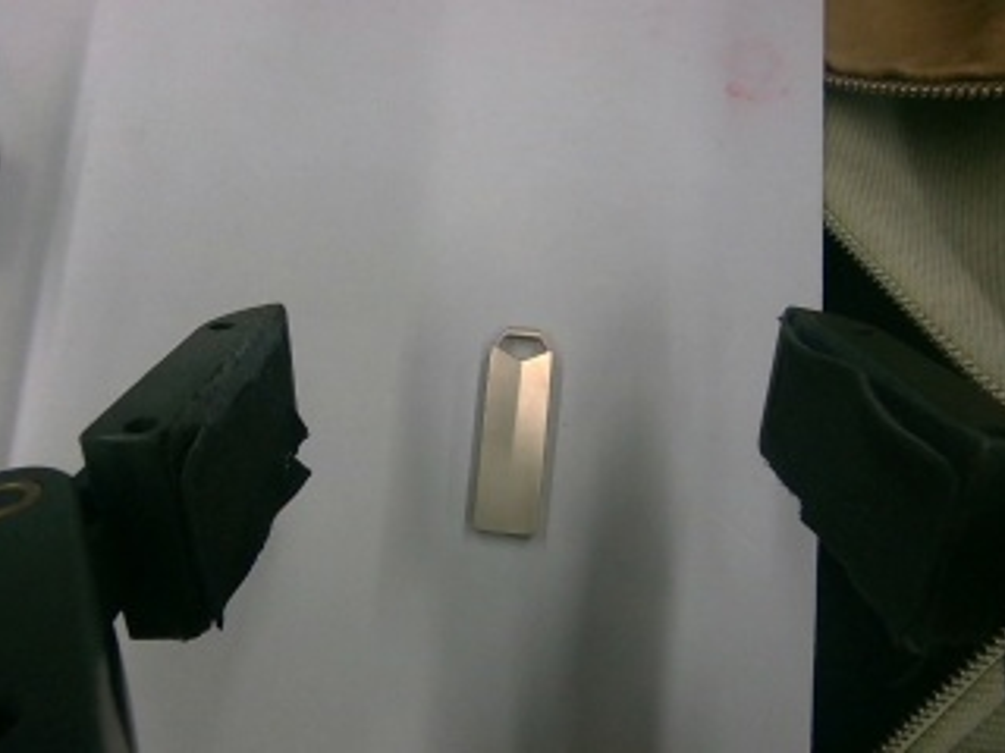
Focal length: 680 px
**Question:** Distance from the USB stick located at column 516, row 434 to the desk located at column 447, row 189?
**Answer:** Roughly 5.1 cm

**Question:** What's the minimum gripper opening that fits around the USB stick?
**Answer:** Roughly 1.4 cm

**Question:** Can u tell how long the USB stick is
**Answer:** Roughly 3.9 cm

